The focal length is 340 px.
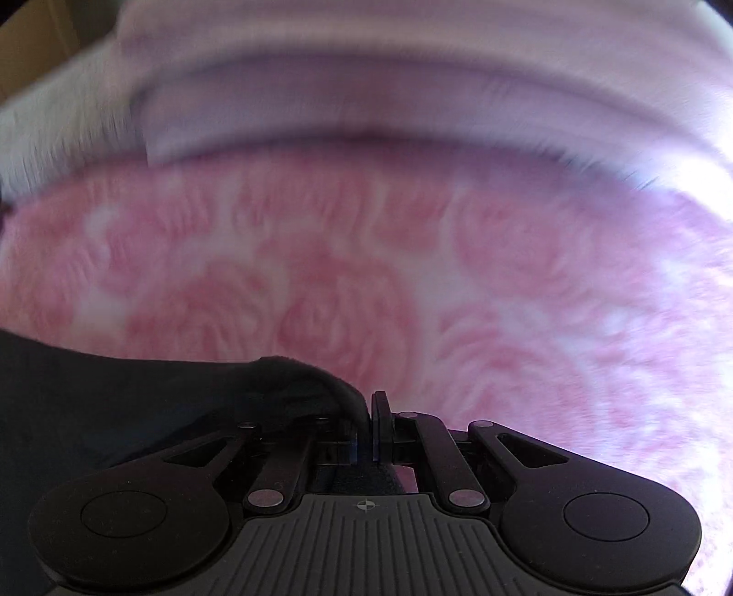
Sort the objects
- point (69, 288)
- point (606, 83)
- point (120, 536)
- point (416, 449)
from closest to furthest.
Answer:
point (120, 536), point (416, 449), point (606, 83), point (69, 288)

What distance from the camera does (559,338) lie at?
0.813 feet

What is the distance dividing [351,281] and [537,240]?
0.183 meters

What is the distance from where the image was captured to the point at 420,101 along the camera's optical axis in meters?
0.268

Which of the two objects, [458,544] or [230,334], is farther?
[230,334]

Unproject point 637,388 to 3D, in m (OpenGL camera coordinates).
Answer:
(0.234, -0.060, -0.215)

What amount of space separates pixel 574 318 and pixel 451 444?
0.795ft

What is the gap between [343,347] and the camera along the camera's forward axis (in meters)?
0.250

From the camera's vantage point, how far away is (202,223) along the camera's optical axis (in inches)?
12.10

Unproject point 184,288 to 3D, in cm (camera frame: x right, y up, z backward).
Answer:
(-15.4, 2.5, -27.5)

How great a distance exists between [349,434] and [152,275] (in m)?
0.278

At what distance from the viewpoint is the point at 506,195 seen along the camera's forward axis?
0.317 metres

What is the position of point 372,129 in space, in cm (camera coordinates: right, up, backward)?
(1.3, 18.2, -29.9)

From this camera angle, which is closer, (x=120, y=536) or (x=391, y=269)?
(x=120, y=536)

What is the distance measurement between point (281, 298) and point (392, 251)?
100mm

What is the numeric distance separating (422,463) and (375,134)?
31.6 centimetres

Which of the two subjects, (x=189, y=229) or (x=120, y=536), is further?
(x=189, y=229)

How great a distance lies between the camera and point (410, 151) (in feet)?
1.098

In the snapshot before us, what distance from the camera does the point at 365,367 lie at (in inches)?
9.52

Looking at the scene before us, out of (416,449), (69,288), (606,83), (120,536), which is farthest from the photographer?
(69,288)

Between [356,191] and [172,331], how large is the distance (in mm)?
211

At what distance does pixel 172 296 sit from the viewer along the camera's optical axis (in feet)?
0.890

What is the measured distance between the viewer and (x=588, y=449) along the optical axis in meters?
0.197
